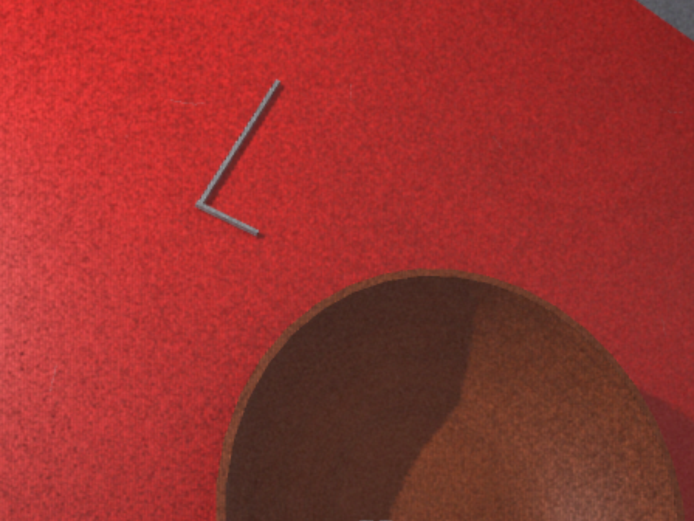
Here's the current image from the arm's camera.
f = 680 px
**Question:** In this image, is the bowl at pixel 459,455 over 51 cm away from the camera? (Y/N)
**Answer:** N.

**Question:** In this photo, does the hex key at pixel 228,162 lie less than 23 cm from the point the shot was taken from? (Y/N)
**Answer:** N.

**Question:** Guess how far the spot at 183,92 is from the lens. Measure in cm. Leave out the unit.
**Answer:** 31.8

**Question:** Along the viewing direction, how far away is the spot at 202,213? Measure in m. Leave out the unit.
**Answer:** 0.294

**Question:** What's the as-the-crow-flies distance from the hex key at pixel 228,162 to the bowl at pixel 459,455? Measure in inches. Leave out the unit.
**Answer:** 6.3

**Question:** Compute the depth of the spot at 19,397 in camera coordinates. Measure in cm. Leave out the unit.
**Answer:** 24.7

